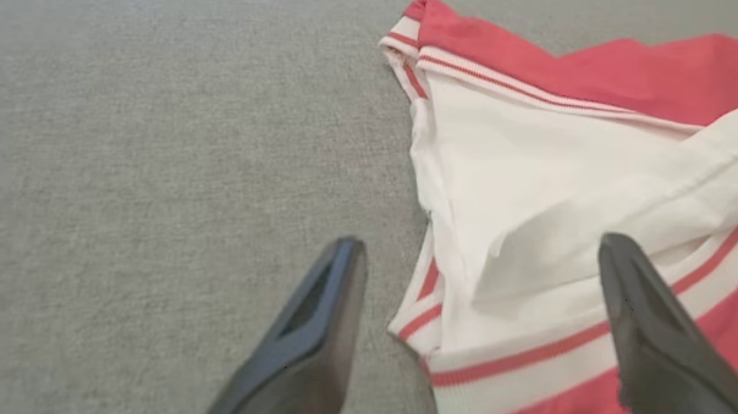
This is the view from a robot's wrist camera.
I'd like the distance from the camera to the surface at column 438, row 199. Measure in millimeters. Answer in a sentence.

The z-distance from the camera to the surface at column 438, row 199 is 189 millimetres.

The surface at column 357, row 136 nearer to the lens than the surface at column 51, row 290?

No.

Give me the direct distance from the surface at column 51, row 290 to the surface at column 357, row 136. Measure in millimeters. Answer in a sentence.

The estimated distance from the surface at column 357, row 136 to the surface at column 51, row 290 is 109 millimetres.

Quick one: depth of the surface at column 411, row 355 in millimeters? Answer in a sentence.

From where the picture was taken, the surface at column 411, row 355 is about 167 millimetres away.

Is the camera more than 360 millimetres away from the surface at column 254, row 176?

No.

